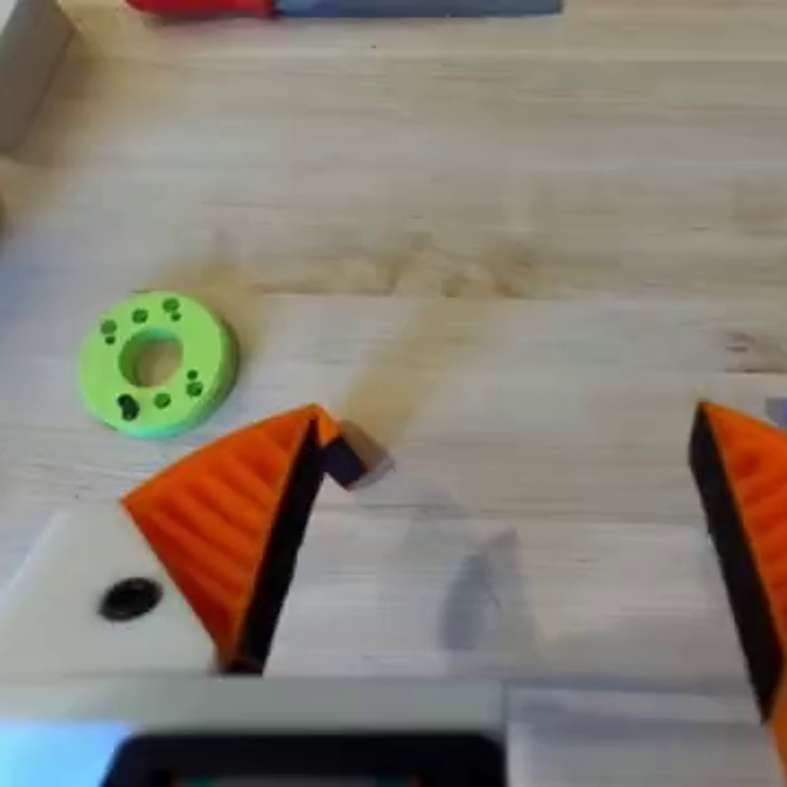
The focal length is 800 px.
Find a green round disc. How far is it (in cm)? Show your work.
Location: (147, 412)
Edges: (112, 427), (200, 302)
Size in pixels = √((200 − 112)² + (427 − 302)²) = 153 px
Physical size ≈ 8.8 cm
Distance from the camera = focal length × physical size ÷ size in pixels = 800 × 8.8 ÷ 153 = 46.0 cm
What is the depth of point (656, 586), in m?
0.439
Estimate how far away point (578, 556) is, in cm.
44.6
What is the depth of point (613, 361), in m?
0.483
